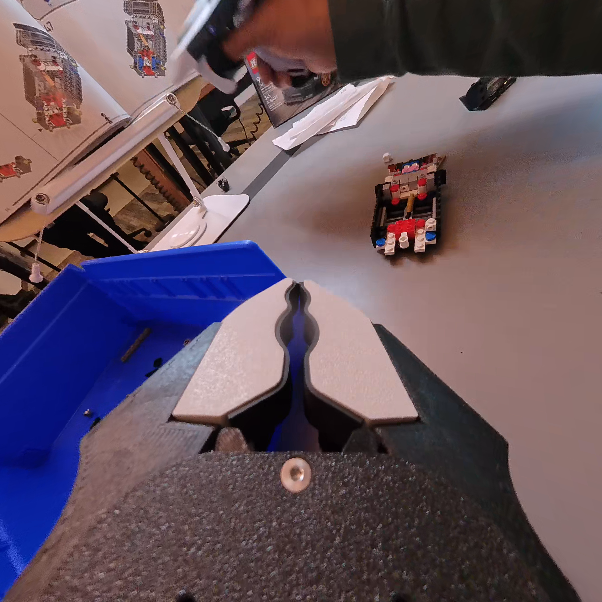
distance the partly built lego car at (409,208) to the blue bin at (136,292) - 29.6 cm
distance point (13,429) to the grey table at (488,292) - 44.7 cm
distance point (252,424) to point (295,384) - 13.4 cm
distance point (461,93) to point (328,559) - 48.8 cm
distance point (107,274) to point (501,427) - 35.6 cm
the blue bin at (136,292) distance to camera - 28.0 cm
